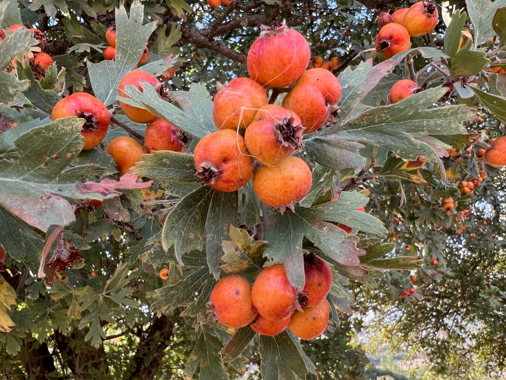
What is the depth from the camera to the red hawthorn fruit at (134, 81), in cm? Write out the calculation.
Edges: (139, 70), (139, 123)
Actual size across the view ≈ 2.2 cm
Size in pixels = 123 - 70 = 53 px
Focal length ≈ 430 px
Depth = focal length · actual size / size in pixels = 430 · 2.2 / 53 = 17.8 cm
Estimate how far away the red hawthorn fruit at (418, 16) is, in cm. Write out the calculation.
Edges: (402, 19), (438, 19)
Actual size across the view ≈ 2.3 cm
Size in pixels = 438 - 402 = 36 px
Depth = focal length · actual size / size in pixels = 430 · 2.3 / 36 = 27.5 cm
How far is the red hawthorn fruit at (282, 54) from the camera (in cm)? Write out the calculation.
Edges: (283, 20), (283, 87)
Actual size across the view ≈ 2.3 cm
Size in pixels = 87 - 20 = 67 px
Depth = focal length · actual size / size in pixels = 430 · 2.3 / 67 = 14.8 cm
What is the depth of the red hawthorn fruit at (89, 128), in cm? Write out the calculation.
Edges: (62, 98), (103, 138)
Actual size across the view ≈ 2.2 cm
Size in pixels = √((103 - 62)² + (138 - 98)²) = 57 px
Depth = focal length · actual size / size in pixels = 430 · 2.2 / 57 = 16.6 cm
